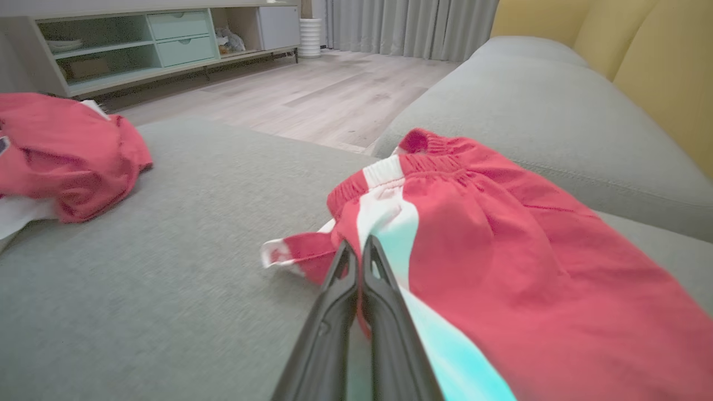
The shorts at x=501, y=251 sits 15.7 cm from the camera.
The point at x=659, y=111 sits 67.1 cm from the camera.
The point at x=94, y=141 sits 23.9 cm from the camera.
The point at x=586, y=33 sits 158.6 cm from the camera.
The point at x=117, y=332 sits 15.0 cm from the camera.
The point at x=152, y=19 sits 154.4 cm from the camera.
